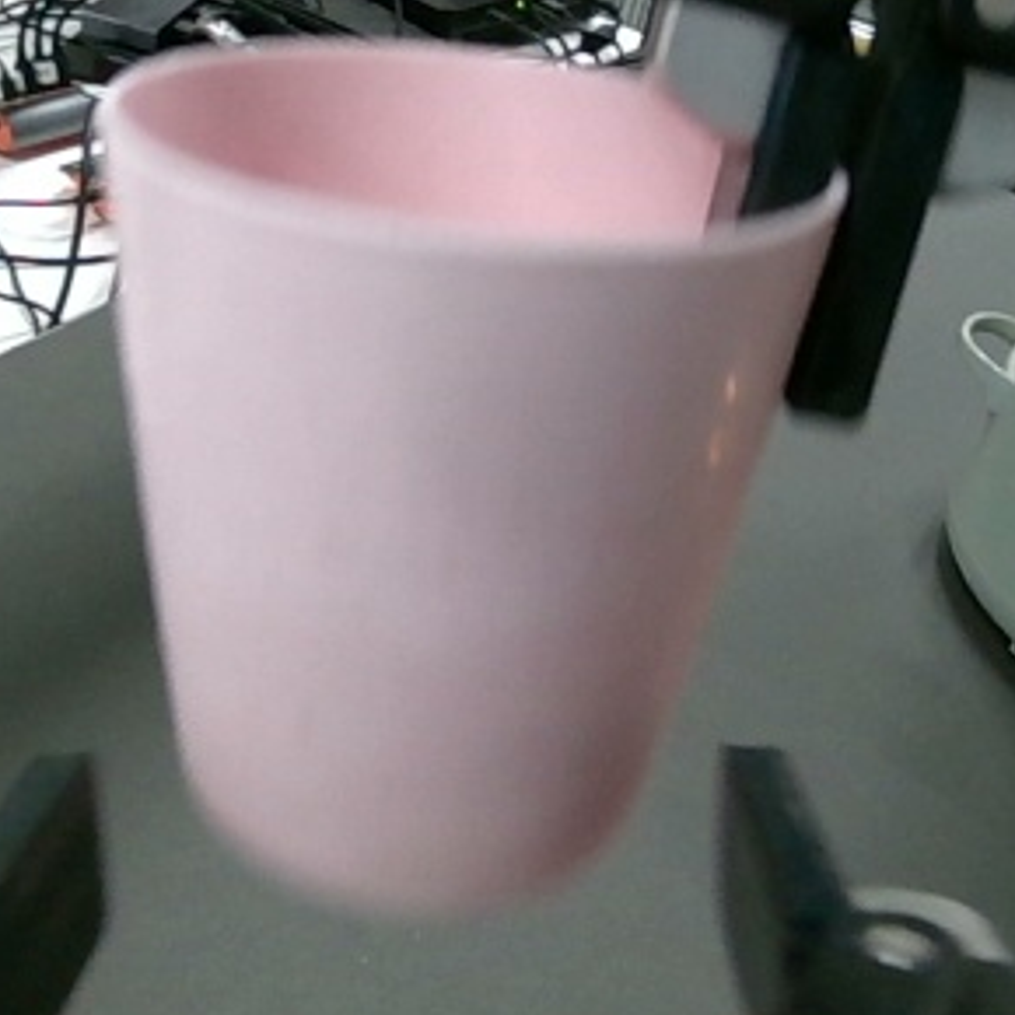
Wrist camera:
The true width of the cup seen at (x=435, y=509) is 7.0 cm.
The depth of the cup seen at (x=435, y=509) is 13.5 cm.
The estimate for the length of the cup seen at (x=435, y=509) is 11.0 cm.
